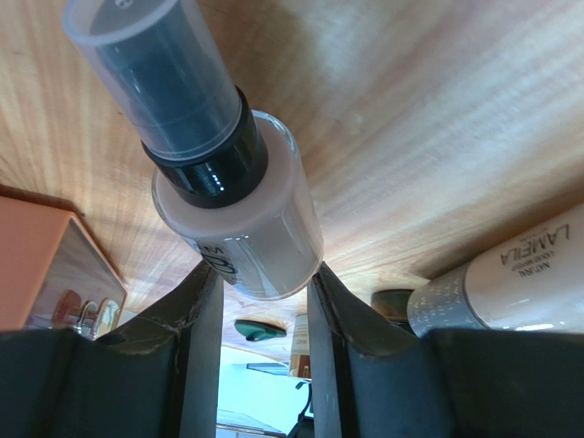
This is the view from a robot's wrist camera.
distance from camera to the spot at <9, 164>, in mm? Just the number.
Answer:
150
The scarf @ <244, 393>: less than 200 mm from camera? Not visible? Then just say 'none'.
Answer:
none
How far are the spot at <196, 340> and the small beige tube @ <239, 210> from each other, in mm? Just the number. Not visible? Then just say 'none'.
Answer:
32
